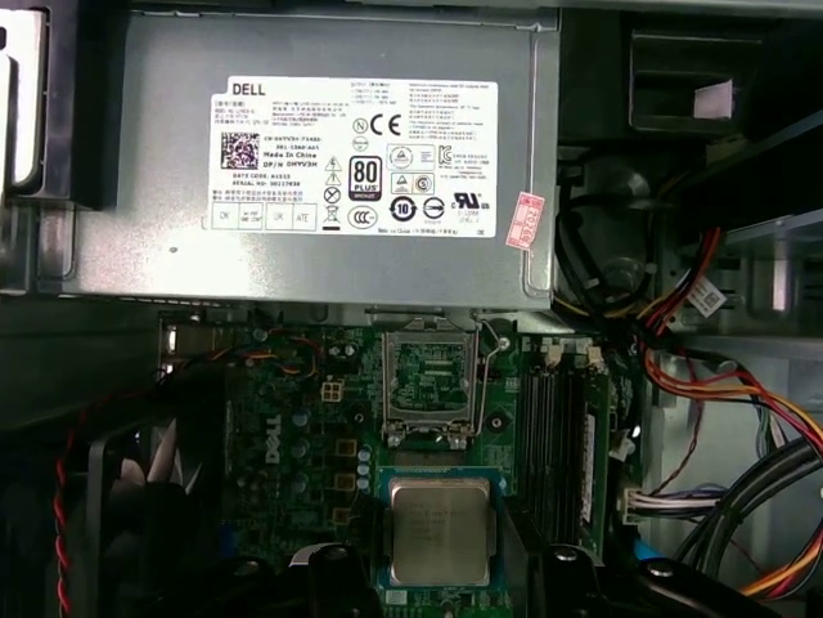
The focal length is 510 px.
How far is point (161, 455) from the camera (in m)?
0.192
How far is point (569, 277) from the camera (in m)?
0.263
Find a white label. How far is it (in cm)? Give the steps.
Position in the image: (315, 155)
Edges: (210, 154), (496, 159)
Size in pixels = sqrt((496 - 210)**2 + (159 - 154)**2) = 286 px
Actual size ~ 7.8 cm
Distance from the camera = focal length * actual size / size in pixels = 510 * 7.8 / 286 = 13.9 cm
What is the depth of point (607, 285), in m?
0.283
